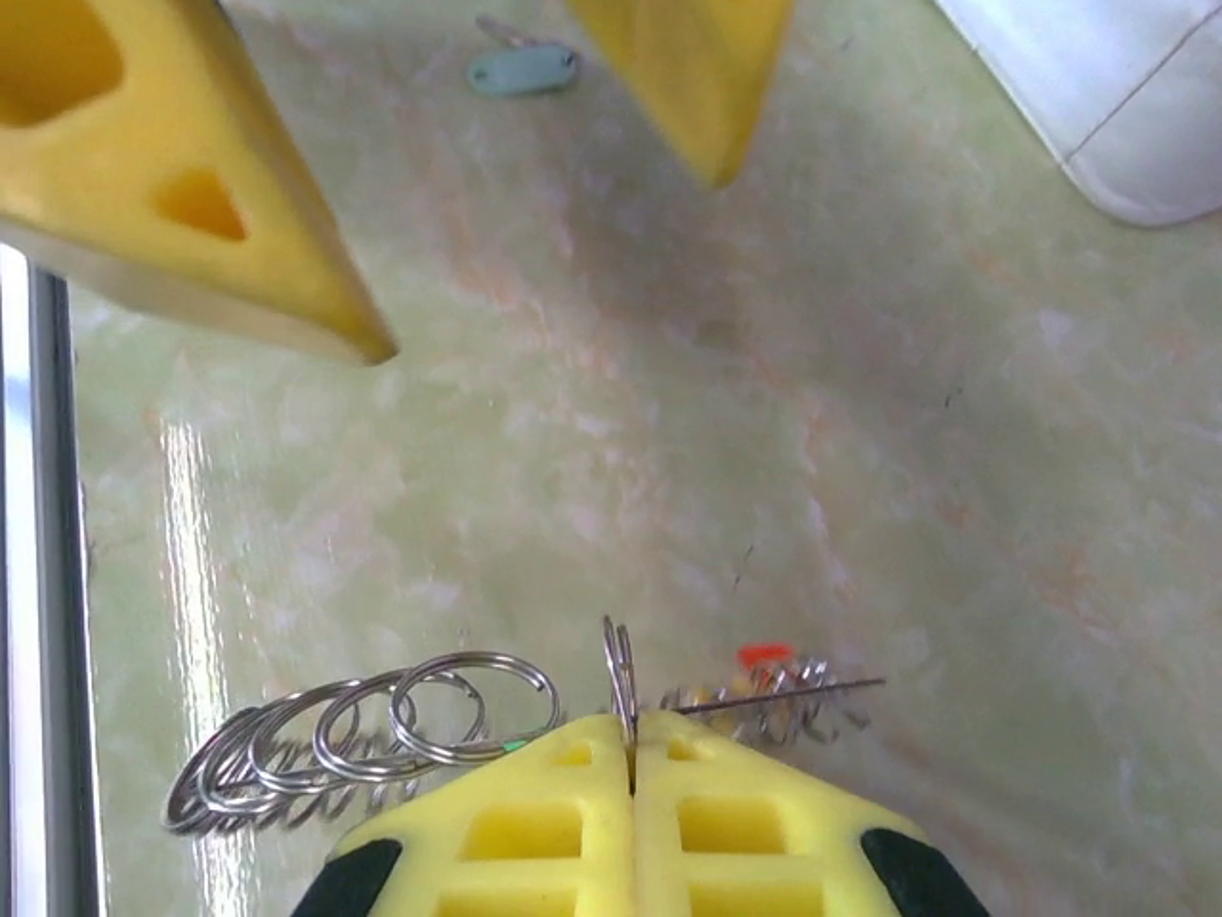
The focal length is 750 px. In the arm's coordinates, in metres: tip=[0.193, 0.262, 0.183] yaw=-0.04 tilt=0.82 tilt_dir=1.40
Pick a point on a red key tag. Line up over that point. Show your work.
Red key tag: at (764, 654)
Spot straight below the gripper: (560, 756)
Offset right in the picture ≈ 0.073 m
Offset up in the picture ≈ 0.034 m
Picture right, in the arm's axes = (cos(yaw), sin(yaw)) = (cos(-0.04), sin(-0.04)) = (0.999, -0.040)
Picture up, in the arm's axes = (-sin(yaw), cos(yaw)) = (0.040, 0.999)
Move = offset right × picture right + offset up × picture up = 0.073 × (0.999, -0.040) + 0.034 × (0.040, 0.999) = (0.074, 0.031) m
New position = tip + move = (0.193, 0.262) + (0.074, 0.031) = (0.267, 0.293) m
Length of the move = √(0.074² + 0.031²) = 0.080 m
Already lined up (within 0.02 m)? 0.080 ≥ 0.02, so no
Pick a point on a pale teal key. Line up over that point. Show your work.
Pale teal key: at (520, 71)
Spot straight below the gripper: (560, 756)
Offset right in the picture ≈ -0.023 m
Offset up in the picture ≈ 0.289 m
Picture right, in the arm's axes = (cos(yaw), sin(yaw)) = (cos(-0.04), sin(-0.04)) = (0.999, -0.040)
Picture up, in the arm's axes = (-sin(yaw), cos(yaw)) = (0.040, 0.999)
Move = offset right × picture right + offset up × picture up = -0.023 × (0.999, -0.040) + 0.289 × (0.040, 0.999) = (-0.011, 0.290) m
New position = tip + move = (0.193, 0.262) + (-0.011, 0.290) = (0.182, 0.552) m
Length of the move = √((-0.011)² + 0.290²) = 0.290 m
Already lined up (within 0.02 m)? 0.290 ≥ 0.02, so no
